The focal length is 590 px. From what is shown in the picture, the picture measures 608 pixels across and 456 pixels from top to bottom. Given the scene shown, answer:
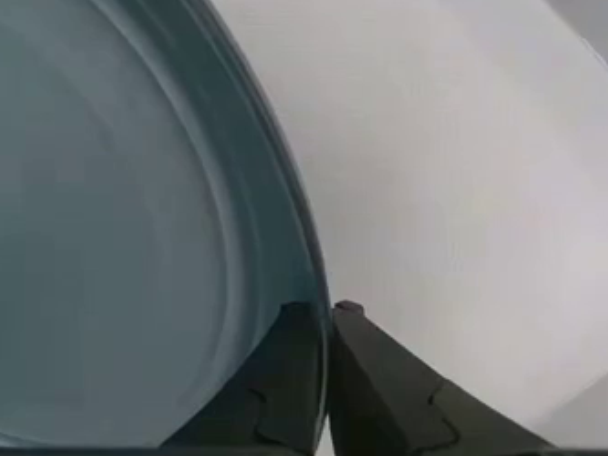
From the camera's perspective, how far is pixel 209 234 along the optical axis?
0.122 m

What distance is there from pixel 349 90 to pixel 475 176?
0.046 metres

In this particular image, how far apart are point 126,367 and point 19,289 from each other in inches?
1.24

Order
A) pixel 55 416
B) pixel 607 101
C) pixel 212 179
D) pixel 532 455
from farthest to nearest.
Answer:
pixel 607 101
pixel 55 416
pixel 212 179
pixel 532 455

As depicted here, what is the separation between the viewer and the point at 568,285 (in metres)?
0.184

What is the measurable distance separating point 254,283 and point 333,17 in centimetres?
9.5

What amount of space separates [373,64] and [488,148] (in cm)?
4.2

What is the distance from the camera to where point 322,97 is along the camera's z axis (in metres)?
0.181

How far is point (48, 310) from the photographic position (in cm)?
13.4

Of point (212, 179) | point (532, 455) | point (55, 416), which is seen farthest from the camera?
point (55, 416)

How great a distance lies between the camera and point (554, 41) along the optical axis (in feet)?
0.568

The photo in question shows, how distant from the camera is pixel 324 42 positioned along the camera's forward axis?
178 millimetres

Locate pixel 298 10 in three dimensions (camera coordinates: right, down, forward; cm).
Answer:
(-0.2, -6.5, 17.7)

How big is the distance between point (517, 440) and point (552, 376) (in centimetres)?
13.9

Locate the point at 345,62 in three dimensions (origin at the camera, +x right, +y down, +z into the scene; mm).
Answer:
(12, -50, 179)

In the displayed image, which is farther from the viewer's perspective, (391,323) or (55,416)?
(391,323)

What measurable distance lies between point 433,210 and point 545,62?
0.172ft

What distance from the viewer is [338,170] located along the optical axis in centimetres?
18.4

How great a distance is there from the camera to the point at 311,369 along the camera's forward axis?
7.8 centimetres

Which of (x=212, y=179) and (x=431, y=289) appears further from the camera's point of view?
(x=431, y=289)

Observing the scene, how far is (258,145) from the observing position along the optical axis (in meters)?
0.114

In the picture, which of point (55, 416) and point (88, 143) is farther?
point (55, 416)

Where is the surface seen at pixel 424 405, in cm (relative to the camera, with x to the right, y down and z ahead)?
(1.4, 2.0, 6.8)
